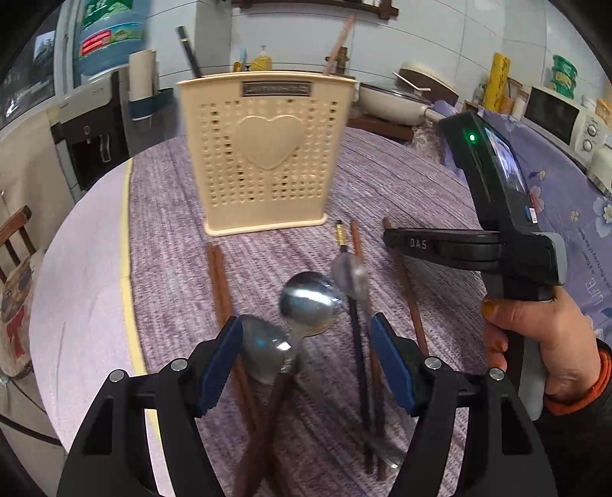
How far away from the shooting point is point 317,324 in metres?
0.159

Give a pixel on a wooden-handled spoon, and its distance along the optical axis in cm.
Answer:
[264, 351], 14.0 cm

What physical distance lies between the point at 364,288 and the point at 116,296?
0.224m

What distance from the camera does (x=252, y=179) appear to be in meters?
0.194

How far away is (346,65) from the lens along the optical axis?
32.79 inches

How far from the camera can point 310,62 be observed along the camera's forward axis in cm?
83.0

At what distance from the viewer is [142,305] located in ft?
0.523

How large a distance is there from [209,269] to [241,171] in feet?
0.291

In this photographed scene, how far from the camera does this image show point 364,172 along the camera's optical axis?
1.173 ft

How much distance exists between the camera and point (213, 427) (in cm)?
10.8

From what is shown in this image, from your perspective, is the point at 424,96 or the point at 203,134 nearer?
the point at 203,134

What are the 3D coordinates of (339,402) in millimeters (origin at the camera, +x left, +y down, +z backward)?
(-21, 94, -130)

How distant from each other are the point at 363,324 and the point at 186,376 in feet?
0.449

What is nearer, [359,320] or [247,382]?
[247,382]

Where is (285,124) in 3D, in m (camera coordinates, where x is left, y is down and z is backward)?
(0.016, -0.102, -0.159)

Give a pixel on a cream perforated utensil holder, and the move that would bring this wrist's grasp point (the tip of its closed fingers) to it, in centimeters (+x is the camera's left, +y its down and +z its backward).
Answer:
[264,152], offset (3.4, -11.8, -4.3)

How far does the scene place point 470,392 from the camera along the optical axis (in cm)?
5.7

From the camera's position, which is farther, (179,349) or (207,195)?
(207,195)

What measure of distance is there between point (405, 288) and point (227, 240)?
0.574 feet
